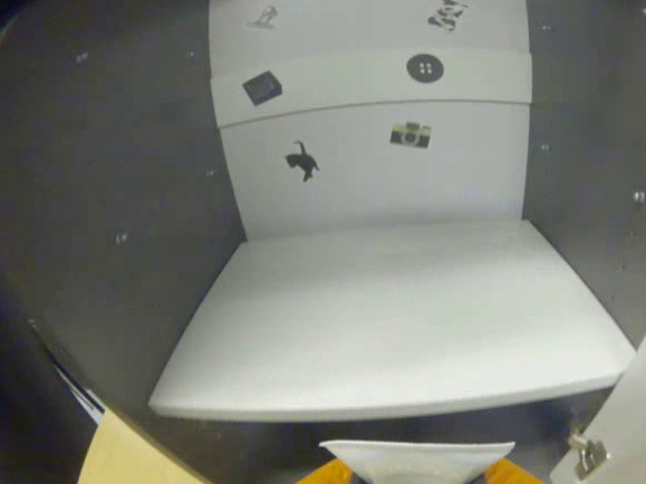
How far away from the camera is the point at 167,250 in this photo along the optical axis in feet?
0.956

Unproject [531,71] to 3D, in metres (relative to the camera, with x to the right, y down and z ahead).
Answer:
(0.209, -0.238, 0.325)

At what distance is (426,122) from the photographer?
374 millimetres

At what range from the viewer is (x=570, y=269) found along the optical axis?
0.907 feet

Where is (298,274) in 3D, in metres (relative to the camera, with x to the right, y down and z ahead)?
(-0.024, 0.035, 0.344)

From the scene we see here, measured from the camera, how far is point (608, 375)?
0.160 metres

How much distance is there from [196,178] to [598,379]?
0.389m

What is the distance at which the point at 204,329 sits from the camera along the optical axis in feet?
0.935

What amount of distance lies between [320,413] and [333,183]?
0.976 ft

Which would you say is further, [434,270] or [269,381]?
[434,270]

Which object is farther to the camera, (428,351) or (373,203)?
(373,203)

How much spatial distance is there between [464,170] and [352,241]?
0.521ft

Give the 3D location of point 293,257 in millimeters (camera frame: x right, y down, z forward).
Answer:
(-31, 17, 384)

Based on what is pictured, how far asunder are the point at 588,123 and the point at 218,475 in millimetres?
475

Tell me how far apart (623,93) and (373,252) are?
28.2 centimetres

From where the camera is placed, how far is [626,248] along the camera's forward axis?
19.0 centimetres

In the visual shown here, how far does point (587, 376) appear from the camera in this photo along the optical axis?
164mm

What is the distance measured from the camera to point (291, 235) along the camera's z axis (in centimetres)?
44.5

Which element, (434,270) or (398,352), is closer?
(398,352)

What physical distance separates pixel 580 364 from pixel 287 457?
0.317 metres

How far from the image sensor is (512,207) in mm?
402
